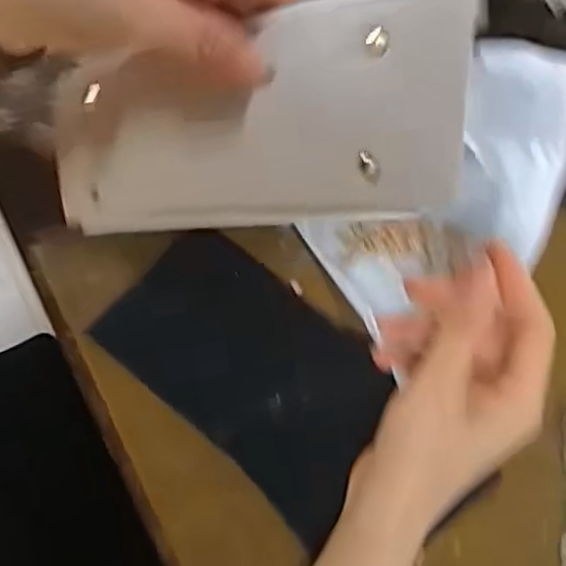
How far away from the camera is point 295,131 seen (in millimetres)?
292

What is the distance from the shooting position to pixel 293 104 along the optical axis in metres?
0.29

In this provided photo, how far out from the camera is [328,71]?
0.29 metres

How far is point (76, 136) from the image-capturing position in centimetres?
37.8

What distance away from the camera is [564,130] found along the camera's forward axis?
389 millimetres

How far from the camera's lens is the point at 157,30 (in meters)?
0.29

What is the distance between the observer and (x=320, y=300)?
411mm

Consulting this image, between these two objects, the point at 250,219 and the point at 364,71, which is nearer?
the point at 364,71

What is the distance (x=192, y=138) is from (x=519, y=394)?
19.5cm

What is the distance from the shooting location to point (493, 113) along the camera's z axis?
0.40 meters

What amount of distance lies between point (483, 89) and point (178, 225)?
0.20m

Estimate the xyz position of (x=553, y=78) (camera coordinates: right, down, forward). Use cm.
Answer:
(15.6, -11.4, 39.6)

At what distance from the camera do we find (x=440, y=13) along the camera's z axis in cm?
26.2

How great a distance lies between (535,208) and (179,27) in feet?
0.73

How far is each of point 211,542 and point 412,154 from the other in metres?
0.24

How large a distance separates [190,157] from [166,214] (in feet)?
0.11

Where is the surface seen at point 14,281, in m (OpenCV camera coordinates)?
(-0.503, 0.003, 1.233)

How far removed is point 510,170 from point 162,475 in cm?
27.9

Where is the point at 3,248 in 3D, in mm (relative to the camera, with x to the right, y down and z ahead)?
(-529, -60, 1256)
